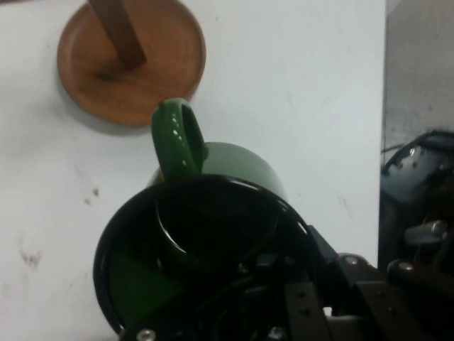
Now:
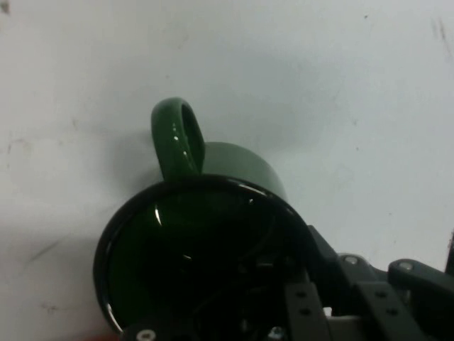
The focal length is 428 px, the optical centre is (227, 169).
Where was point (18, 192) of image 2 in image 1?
[92, 298]
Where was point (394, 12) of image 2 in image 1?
[318, 185]
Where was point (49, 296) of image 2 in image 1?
out of view
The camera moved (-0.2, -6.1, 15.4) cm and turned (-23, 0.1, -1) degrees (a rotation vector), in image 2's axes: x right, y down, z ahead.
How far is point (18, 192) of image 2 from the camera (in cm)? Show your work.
Same point in image 1: (92, 298)
Lens distortion: small
With the camera's turn undone = (92, 298) rotated by (23, -0.1, 1) degrees = (95, 120)
Shift in x = 95 - 18 = 77 px
Pixels from centre = 95 - 227 = -132 px
Depth = (focal length * move right - pixels from centre * move ahead) / shift = (428 * (-0.2) - (-132) * 15.4) / 77 = (-85.6 - (-2032.8)) / 77 = 1947.2 / 77 = 25.3 cm
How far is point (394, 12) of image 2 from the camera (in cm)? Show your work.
Same point in image 1: (318, 185)
Lens distortion: small
With the camera's turn undone = (318, 185) rotated by (23, -0.1, 1) degrees = (325, 8)
Shift in x = 325 - 394 = -69 px
Pixels from centre = 325 - 227 = 98 px
Depth = (focal length * move right - pixels from centre * move ahead) / shift = (428 * (-0.2) - 98 * 15.4) / (-69) = (-85.6 - 1509.2) / (-69) = -1594.8 / (-69) = 23.1 cm
